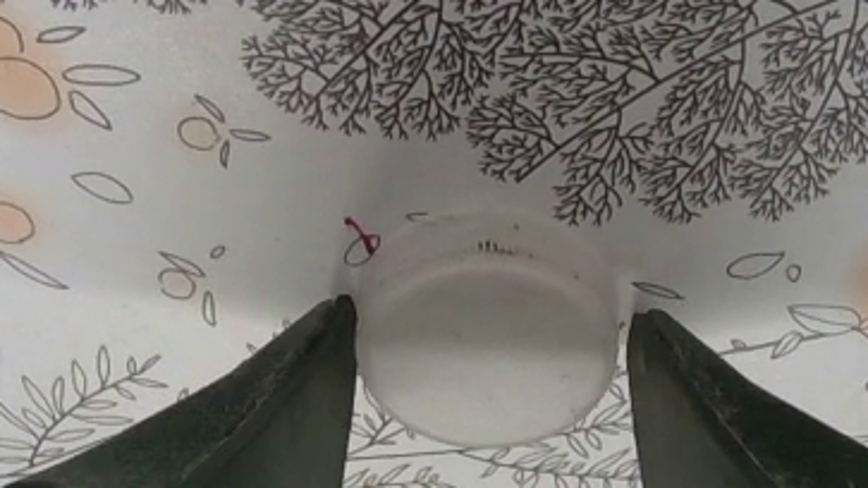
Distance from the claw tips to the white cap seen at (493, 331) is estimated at 9 mm.
